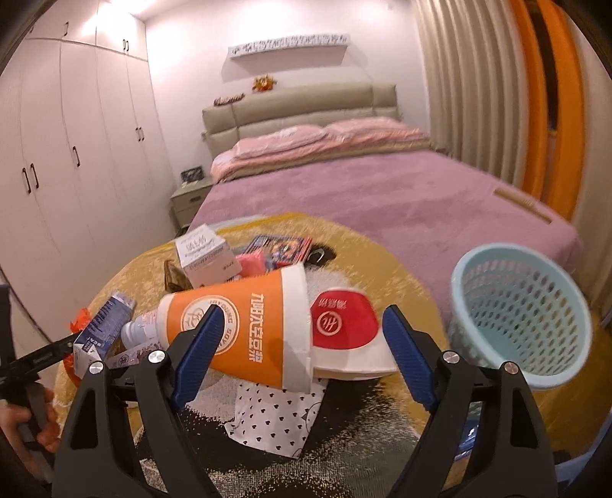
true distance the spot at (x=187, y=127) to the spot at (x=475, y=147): 265.2cm
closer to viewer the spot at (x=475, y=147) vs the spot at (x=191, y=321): the spot at (x=191, y=321)
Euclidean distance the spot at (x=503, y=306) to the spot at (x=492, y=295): 4.3cm
